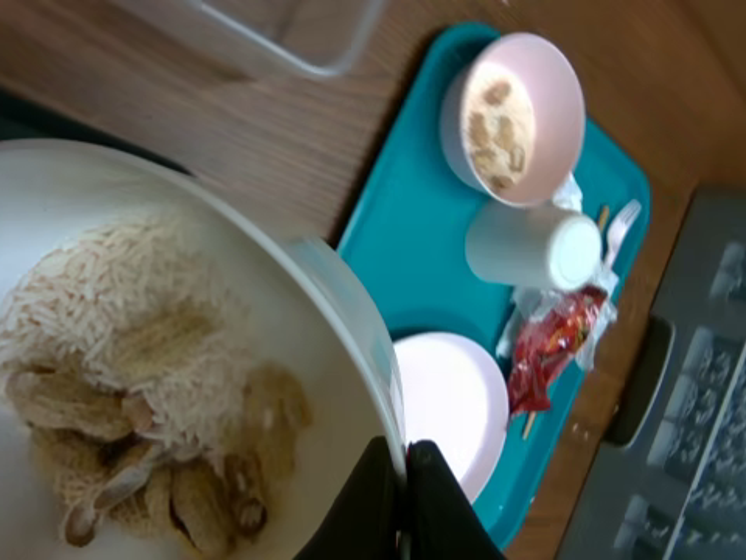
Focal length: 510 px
**Question:** How long is the cup at (x=533, y=248), as best you can tell, in centimetres? Number only.
**Answer:** 10.1

**Question:** Is the cup at (x=533, y=248) small enough across to fit a 10 centimeters opening?
**Answer:** yep

**Question:** Looking at this photo, is the fork at (x=627, y=217) or the cup at (x=533, y=248) farther from where the picture was taken?
**Answer:** fork

**Question:** The bowl at (x=522, y=53) — depth, in centimetres? Number only.
**Answer:** 36.7

